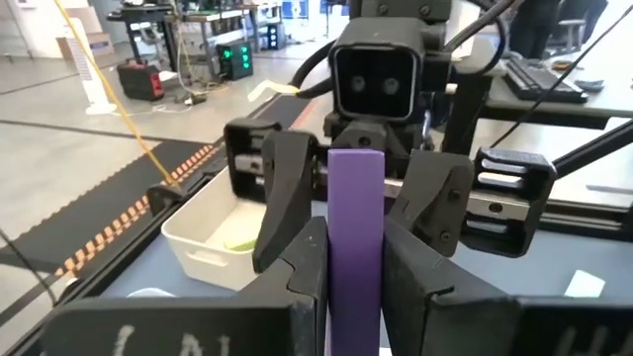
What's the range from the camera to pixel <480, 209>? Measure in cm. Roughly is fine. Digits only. 17
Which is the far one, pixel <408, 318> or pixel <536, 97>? pixel <536, 97>
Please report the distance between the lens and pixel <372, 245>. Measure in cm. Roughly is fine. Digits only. 9
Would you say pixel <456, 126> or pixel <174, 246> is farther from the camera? pixel <456, 126>
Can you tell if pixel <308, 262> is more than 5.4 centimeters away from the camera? yes
